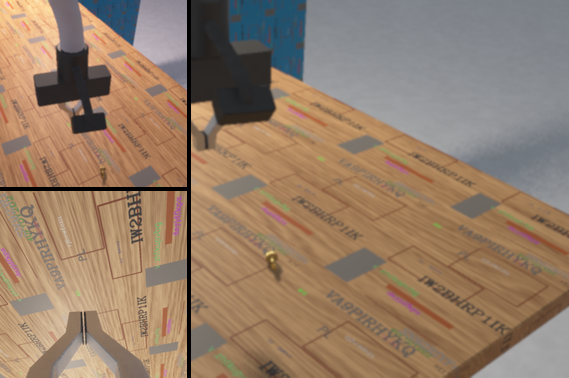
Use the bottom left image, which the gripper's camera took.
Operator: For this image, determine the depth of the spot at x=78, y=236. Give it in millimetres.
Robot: 213
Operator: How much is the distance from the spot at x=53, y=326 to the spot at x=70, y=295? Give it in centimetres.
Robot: 8.7
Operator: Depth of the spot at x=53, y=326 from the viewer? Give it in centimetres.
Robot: 31.9
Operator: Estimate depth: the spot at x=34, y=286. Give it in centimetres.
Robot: 25.6
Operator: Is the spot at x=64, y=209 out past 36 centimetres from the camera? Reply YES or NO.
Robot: NO
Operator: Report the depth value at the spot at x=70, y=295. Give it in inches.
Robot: 10.8
